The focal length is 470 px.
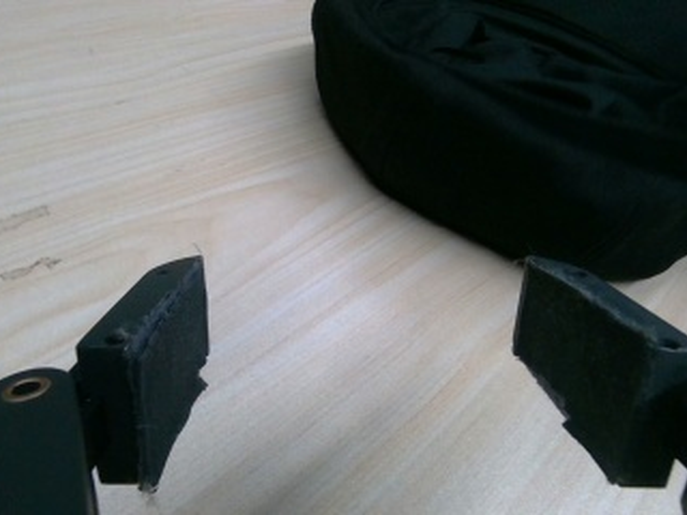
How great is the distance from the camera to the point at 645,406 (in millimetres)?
70

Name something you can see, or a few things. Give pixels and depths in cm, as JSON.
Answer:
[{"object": "cap", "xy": [533, 127], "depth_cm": 18.7}]

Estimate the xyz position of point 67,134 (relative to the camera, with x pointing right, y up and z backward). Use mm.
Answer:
(-127, 57, -208)

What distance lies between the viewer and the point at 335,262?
19.4 cm

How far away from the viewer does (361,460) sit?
143 mm

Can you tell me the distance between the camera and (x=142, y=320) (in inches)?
2.78

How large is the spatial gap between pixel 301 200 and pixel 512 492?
0.458ft

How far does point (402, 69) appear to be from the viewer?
193 mm

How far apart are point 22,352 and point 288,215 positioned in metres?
0.11

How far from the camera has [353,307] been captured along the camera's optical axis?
0.591 ft

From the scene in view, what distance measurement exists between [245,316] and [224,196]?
2.49 inches

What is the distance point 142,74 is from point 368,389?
21.0 cm

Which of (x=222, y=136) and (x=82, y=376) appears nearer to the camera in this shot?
(x=82, y=376)

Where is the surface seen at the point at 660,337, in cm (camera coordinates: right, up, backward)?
(4.6, -1.2, -6.9)

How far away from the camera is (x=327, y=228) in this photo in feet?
0.67

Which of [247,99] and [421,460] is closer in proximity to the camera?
[421,460]

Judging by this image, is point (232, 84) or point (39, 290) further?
point (232, 84)

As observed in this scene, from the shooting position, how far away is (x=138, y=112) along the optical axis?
0.751 feet
